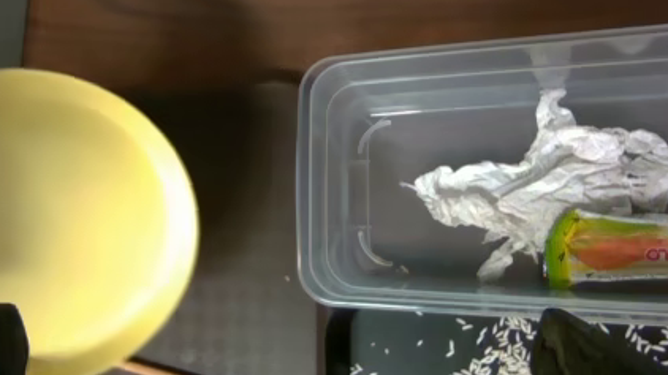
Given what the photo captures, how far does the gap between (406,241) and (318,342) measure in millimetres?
92

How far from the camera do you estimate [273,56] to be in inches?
15.58

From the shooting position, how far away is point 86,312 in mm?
284

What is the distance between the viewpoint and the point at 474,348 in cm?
34.6

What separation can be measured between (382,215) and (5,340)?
29.4cm

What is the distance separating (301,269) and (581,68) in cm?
20.8

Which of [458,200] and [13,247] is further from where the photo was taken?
[458,200]

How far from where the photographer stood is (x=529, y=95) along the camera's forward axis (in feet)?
1.140

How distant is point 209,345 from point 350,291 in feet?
0.530

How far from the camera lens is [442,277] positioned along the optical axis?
351 mm

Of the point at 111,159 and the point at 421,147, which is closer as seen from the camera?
the point at 111,159

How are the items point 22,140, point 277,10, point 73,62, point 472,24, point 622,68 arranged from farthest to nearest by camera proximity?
point 73,62 > point 277,10 > point 472,24 > point 622,68 > point 22,140

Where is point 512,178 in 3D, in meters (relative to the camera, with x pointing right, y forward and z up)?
(0.108, 0.331, 0.006)

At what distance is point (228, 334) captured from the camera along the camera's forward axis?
378mm

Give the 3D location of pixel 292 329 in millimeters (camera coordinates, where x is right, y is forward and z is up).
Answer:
(-31, 368, -101)

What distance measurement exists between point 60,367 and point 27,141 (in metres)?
0.127

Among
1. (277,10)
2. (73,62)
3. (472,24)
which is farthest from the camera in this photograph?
(73,62)

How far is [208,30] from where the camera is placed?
0.409 meters

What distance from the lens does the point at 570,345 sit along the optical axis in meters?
0.090

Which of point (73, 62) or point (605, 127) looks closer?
point (605, 127)

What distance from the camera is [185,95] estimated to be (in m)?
0.404

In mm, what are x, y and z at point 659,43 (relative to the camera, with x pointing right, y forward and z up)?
(179, 303, 80)

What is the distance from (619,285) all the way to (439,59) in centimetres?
16.2
